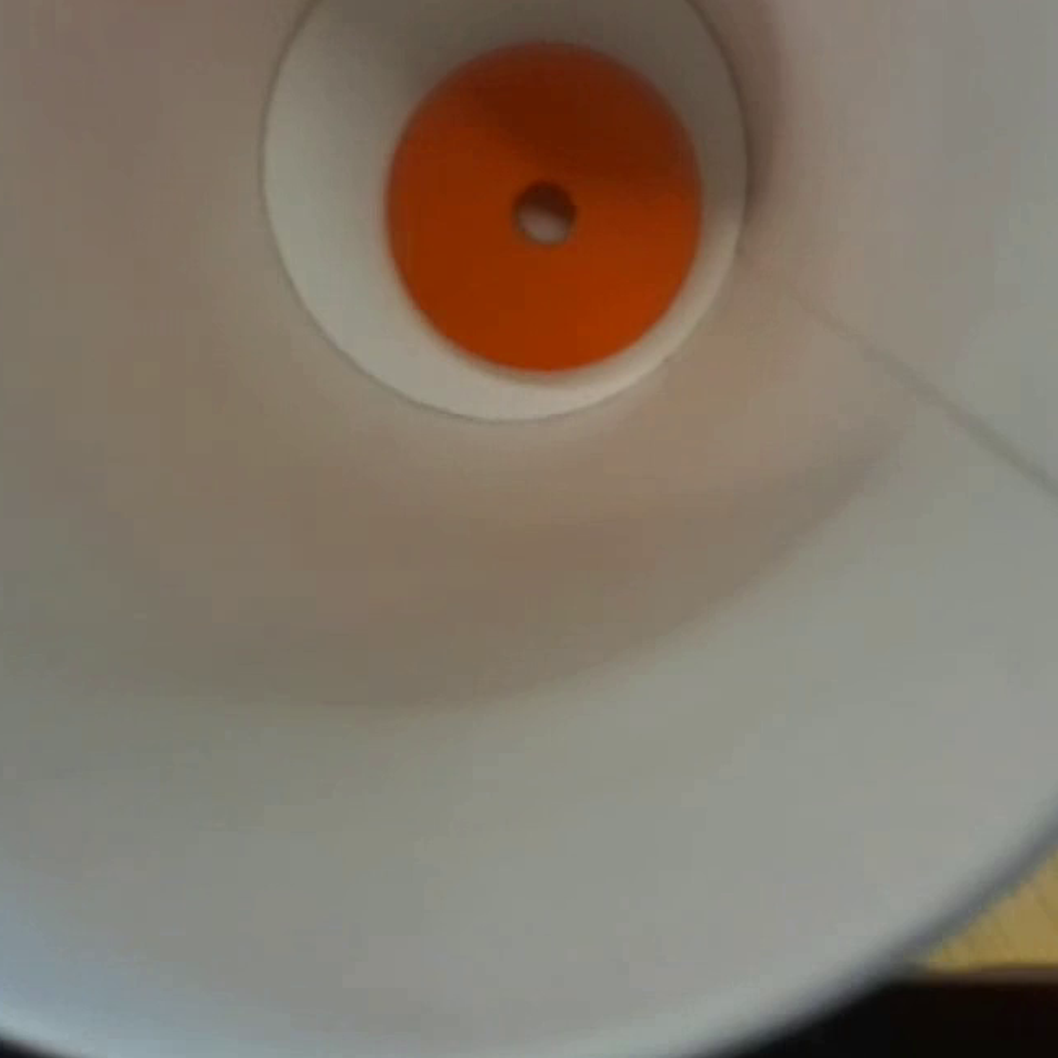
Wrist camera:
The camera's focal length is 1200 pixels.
Tell me the width of the orange disc in the real world. Report lengths in centimetres.
Answer: 3.8 cm
For this photo, is the white cup or the orange disc closer to the camera?
Answer: the white cup
In the actual world, the orange disc at (545, 294) is how far from the white cup at (349, 794), in centimetres?
Answer: 8.1 cm
